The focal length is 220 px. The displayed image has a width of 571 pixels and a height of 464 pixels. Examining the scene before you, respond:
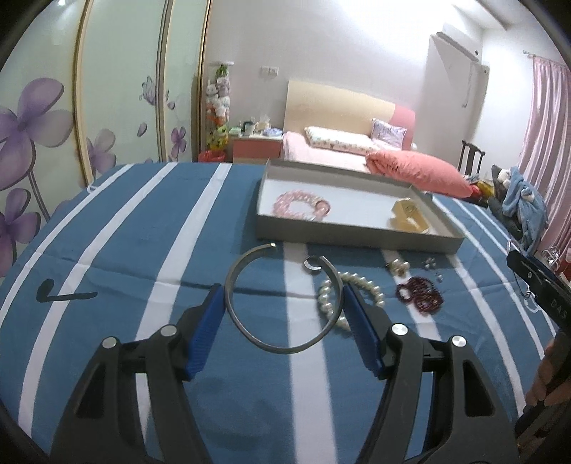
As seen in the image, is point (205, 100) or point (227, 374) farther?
point (205, 100)

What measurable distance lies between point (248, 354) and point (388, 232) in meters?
0.211

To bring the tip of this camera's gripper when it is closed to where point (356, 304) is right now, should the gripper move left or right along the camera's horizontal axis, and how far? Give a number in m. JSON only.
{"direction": "right", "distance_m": 0.034}

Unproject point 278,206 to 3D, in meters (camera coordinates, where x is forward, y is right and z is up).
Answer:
(0.310, -0.009, 0.038)

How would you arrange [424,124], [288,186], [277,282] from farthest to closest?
[424,124] > [288,186] > [277,282]

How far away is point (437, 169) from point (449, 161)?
1.803 metres

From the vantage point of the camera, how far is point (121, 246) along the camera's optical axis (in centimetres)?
21.8

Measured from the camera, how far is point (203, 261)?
0.728 feet

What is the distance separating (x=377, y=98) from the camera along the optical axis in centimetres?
184.4

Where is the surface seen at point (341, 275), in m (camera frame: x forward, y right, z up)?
(0.222, 0.059, -0.045)

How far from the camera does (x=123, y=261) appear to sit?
0.654ft

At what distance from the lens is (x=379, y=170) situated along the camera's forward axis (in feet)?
4.535

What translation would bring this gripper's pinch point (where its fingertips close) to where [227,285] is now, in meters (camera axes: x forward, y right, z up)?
(-0.013, -0.032, 0.005)

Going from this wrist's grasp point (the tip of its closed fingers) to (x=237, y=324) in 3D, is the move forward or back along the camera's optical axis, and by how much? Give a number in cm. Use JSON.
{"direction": "back", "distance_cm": 2.1}

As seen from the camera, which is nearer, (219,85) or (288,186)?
(288,186)

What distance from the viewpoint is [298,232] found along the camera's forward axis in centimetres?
25.5

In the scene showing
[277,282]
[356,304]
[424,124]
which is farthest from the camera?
[424,124]

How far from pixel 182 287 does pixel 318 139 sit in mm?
1789

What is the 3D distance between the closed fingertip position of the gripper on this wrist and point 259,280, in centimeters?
8.5

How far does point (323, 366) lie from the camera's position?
0.479ft

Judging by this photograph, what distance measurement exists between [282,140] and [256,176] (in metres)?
1.577

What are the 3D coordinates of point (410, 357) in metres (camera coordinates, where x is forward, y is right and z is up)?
(0.056, 0.042, -0.042)

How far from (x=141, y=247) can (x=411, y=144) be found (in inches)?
107.93

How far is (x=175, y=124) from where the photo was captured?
4.677 ft

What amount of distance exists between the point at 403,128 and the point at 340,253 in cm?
243.7

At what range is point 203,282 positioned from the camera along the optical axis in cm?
19.9
